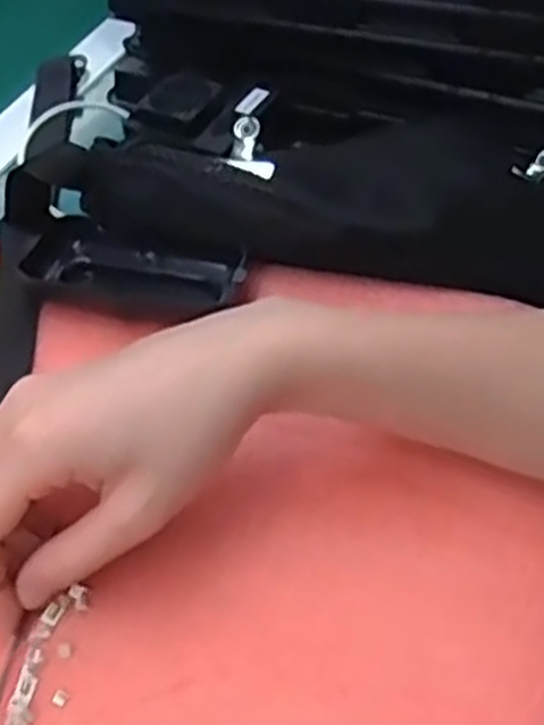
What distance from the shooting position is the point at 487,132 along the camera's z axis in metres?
0.505

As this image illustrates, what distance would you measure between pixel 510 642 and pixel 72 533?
16.0 centimetres

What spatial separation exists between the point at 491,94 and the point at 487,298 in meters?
0.142

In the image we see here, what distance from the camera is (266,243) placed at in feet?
1.436

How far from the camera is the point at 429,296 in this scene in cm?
43.8

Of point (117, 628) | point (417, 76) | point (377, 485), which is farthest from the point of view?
point (417, 76)

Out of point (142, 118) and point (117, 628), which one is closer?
point (117, 628)

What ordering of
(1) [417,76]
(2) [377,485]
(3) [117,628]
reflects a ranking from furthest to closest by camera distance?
1. (1) [417,76]
2. (2) [377,485]
3. (3) [117,628]

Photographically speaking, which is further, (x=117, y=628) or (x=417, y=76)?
(x=417, y=76)

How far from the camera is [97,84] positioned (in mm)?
610

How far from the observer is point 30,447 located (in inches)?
11.39

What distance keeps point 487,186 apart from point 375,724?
284 mm

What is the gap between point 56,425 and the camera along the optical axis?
0.953ft

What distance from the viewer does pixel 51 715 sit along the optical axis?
1.012 ft

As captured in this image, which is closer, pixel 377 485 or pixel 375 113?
pixel 377 485

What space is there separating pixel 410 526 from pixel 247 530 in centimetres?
6.5

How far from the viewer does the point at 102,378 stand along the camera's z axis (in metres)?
0.305

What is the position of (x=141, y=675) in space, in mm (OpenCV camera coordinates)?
(-45, 107, 317)

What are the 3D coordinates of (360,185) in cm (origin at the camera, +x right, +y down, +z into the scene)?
(4.8, -9.5, 45.9)

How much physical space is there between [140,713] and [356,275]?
228 millimetres

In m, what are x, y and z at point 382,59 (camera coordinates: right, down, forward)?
(0.066, -0.182, 0.506)

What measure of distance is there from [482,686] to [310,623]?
2.44 inches

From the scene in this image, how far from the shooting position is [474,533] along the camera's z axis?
1.159 ft
